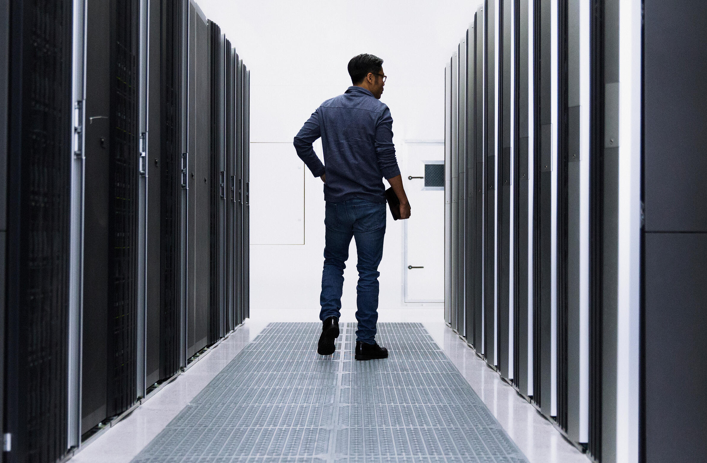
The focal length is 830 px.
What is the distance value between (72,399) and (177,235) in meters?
1.67

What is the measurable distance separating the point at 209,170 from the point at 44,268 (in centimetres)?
288

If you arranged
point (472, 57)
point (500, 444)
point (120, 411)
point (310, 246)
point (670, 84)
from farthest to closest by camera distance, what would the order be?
point (310, 246) > point (472, 57) > point (120, 411) > point (500, 444) > point (670, 84)

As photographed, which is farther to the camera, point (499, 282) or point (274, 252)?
point (274, 252)

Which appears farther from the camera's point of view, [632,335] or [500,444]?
[500,444]

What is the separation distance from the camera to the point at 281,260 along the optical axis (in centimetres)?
825

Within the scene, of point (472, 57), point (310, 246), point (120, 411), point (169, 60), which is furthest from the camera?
point (310, 246)

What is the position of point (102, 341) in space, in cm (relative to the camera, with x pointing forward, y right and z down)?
(308, -90, 39)

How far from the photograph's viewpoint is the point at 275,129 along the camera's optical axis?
27.0ft

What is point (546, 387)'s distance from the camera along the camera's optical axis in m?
3.09

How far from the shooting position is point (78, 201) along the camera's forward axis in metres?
2.63

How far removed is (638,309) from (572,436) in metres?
0.66

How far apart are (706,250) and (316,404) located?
67.5 inches

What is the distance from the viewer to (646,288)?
7.19ft

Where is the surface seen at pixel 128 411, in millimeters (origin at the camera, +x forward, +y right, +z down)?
(3292, -864, 691)

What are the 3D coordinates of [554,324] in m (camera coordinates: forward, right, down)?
(3.01, 0.73, 0.34)

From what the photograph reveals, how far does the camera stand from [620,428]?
2.20 m

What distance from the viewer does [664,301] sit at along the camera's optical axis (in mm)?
2193

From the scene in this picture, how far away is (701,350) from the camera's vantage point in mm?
2198

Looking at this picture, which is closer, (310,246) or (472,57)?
(472,57)

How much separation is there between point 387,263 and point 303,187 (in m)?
1.11

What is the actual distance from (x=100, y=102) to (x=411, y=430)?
62.6 inches

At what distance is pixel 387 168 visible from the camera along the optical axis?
14.6 ft
